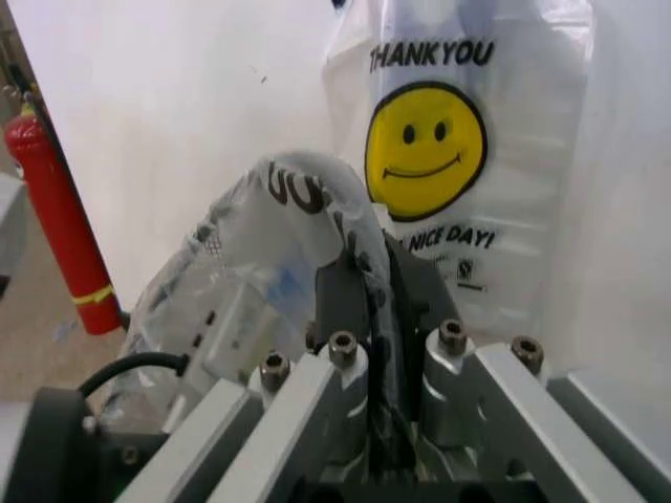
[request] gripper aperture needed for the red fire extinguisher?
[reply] About 10.3 cm.
